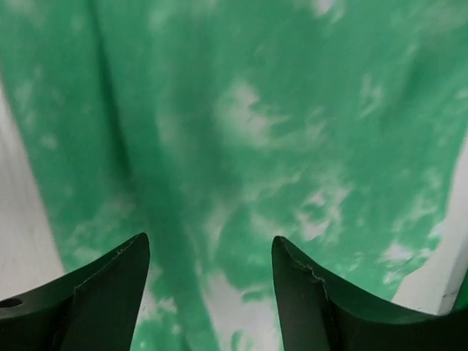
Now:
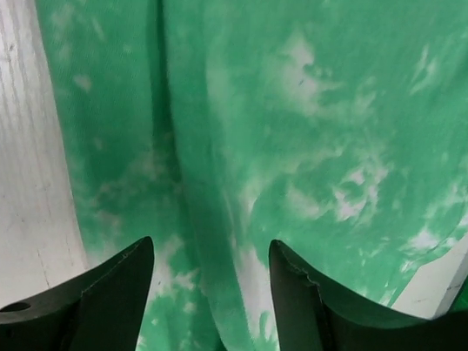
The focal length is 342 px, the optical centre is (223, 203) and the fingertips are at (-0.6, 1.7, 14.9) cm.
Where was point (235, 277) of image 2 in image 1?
[202, 302]
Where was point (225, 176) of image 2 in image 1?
[186, 210]
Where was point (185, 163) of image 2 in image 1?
[148, 201]
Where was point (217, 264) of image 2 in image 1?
[185, 291]
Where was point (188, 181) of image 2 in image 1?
[151, 218]
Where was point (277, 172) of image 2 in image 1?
[239, 201]
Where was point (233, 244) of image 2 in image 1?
[199, 272]
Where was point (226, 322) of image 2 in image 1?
[199, 344]
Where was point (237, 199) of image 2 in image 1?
[202, 230]
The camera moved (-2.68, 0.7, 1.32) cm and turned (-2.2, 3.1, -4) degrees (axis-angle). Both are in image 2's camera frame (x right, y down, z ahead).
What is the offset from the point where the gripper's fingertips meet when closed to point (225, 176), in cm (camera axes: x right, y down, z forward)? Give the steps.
Match in image 1: (186, 210)
Lens distortion: small
With the camera's turn undone = (186, 210) rotated by (2.2, -3.1, 4) degrees = (167, 194)
Shift in x = 167 - 225 = -58 px
Pixels from centre = 167 - 223 = -56 px
Depth = (focal length * move right - pixels from centre * move ahead) / shift = (342 * (-2.68) - (-56) * 1.32) / (-58) = (-916.56 - (-73.92)) / (-58) = -842.64 / (-58) = 14.5 cm
Right of the camera = (x - centre x) * depth / focal length = (225 - 223) * 14.5 / 342 = 0.1 cm
Down from the camera = (y - centre y) * depth / focal length = (176 - 203) * 14.5 / 342 = -1.1 cm
From the fingertips = (right, down, depth) - fingertips = (0.1, -1.1, 14.5) - (-0.6, 1.7, 14.9) = (0.7, -2.8, -0.4) cm
Between the fingers? no
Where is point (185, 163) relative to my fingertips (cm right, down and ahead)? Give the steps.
Match in image 1: (148, 201)
Lens distortion: small
With the camera's turn undone = (148, 201) rotated by (2.2, -3.1, 4) degrees = (129, 182)
Shift in x = 129 - 185 = -56 px
Pixels from centre = 129 - 223 = -94 px
Depth = (focal length * move right - pixels from centre * move ahead) / shift = (342 * (-2.68) - (-94) * 1.32) / (-56) = (-916.56 - (-124.08)) / (-56) = -792.48 / (-56) = 14.2 cm
Right of the camera = (x - centre x) * depth / focal length = (185 - 223) * 14.2 / 342 = -1.6 cm
Down from the camera = (y - centre y) * depth / focal length = (163 - 203) * 14.2 / 342 = -1.7 cm
From the fingertips = (right, down, depth) - fingertips = (-1.6, -1.7, 14.2) - (-0.6, 1.7, 14.9) = (-1.0, -3.4, -0.7) cm
Between the fingers? no
